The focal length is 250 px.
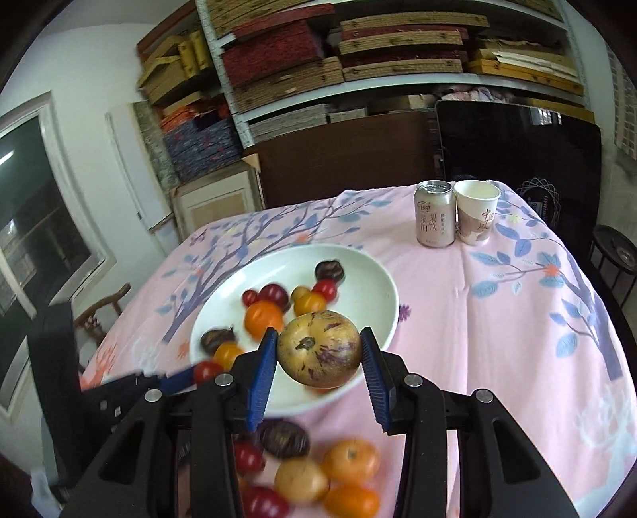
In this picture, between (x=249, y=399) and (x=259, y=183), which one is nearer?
(x=249, y=399)

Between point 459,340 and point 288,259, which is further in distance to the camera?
point 288,259

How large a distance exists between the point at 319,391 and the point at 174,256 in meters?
0.56

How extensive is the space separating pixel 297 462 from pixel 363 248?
311mm

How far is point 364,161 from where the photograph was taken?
988 millimetres

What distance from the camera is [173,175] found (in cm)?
131.5

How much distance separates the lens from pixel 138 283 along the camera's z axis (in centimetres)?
112.3

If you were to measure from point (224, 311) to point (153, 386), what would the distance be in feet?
0.60

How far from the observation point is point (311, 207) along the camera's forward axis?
0.54 metres

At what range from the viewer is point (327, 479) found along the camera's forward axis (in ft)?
0.45

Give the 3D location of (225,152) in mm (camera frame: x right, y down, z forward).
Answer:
(-529, -673, 1186)

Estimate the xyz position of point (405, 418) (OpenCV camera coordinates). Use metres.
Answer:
(0.026, 0.045, 0.062)

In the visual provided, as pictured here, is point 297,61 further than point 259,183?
No

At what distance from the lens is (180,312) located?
380mm

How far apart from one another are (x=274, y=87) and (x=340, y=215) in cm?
83.9

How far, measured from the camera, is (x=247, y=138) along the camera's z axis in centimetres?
107.7

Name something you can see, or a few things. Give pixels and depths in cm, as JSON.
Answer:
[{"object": "pink tablecloth", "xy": [497, 318], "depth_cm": 21.1}]

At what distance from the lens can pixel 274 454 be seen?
162mm
